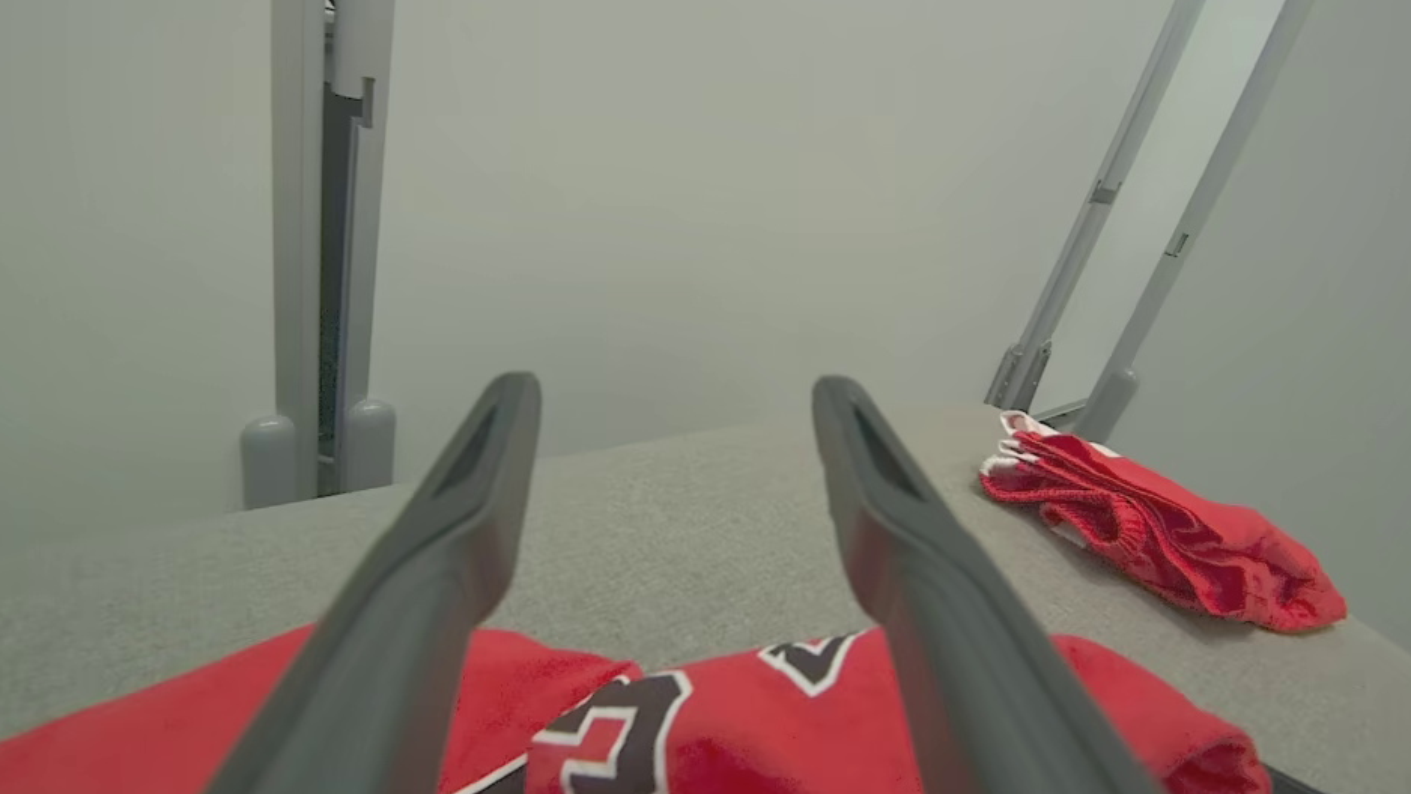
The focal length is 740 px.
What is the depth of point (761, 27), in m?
0.661
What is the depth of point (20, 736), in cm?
20.4
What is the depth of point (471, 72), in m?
0.549
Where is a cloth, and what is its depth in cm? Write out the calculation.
Position in the image: (1171, 534)
Opposite edges: (987, 460), (1347, 614)
Size in the image = √((1347 − 987)² + (614 − 460)²) = 392 px
Physical size ≈ 22.0 cm
Distance from the camera = focal length × physical size / size in the image = 740 × 22.0 / 392 = 41.5 cm
